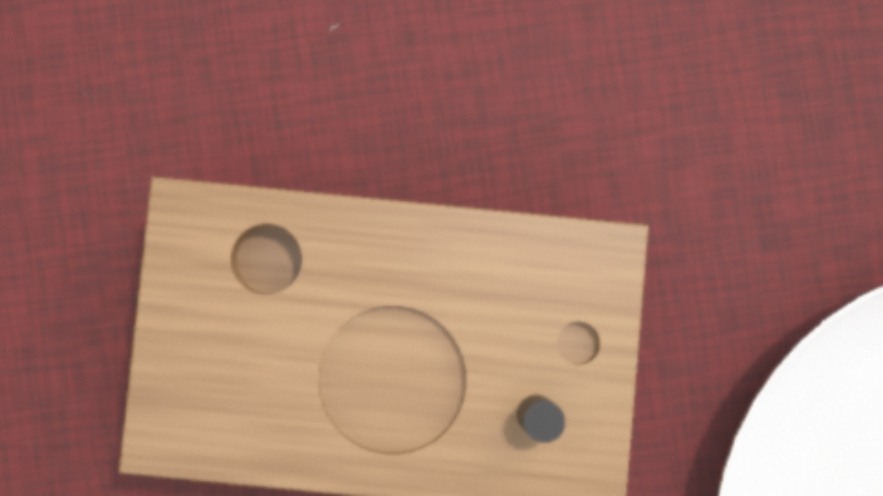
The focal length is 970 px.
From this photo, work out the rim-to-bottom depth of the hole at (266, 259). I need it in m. Approximately 0.011 meters
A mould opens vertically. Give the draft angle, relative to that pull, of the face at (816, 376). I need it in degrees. Approximately 66 degrees
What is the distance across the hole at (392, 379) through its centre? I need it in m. Approximately 0.038 meters
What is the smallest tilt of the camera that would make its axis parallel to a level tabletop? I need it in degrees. Approximately 86 degrees
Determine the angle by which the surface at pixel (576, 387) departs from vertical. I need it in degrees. Approximately 90 degrees
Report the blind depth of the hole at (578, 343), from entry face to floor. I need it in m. Approximately 0.004 meters
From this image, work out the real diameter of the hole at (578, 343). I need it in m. Approximately 0.011 meters
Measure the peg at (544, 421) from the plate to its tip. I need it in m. Approximately 0.012 meters
